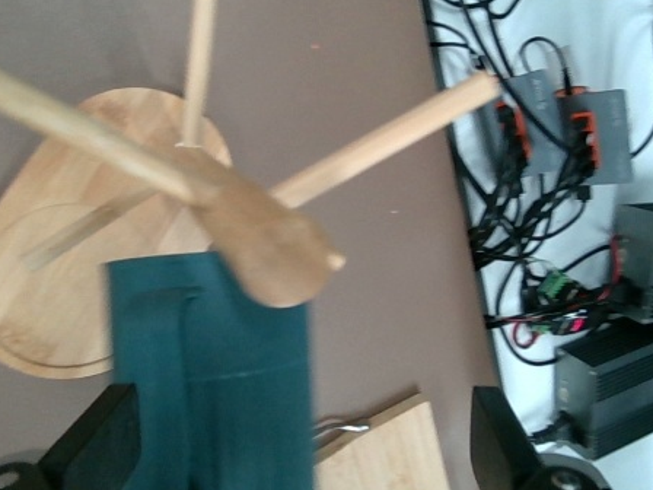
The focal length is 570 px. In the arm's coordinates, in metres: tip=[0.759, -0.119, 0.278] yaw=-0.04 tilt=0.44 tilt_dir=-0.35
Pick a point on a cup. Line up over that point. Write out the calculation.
Cup: at (212, 397)
Spot straight below the gripper: (290, 398)
Offset right in the image ≈ -0.023 m
Offset up in the image ≈ 0.006 m
Image right, in the arm's axes = (cos(yaw), sin(yaw)) = (cos(-0.04), sin(-0.04)) = (0.999, -0.040)
Image up, in the arm's axes = (-sin(yaw), cos(yaw)) = (0.040, 0.999)
Move = offset right * image right + offset up * image up = -0.023 * (0.999, -0.040) + 0.006 * (0.040, 0.999) = (-0.023, 0.007) m
Goal = tip + move = (0.759, -0.119) + (-0.023, 0.007) = (0.736, -0.112) m
Distance to move = sqrt((-0.023)^2 + 0.007^2) = 0.024 m
Lined up to begin with (within 0.02 m)? 0.024 >= 0.02, so no
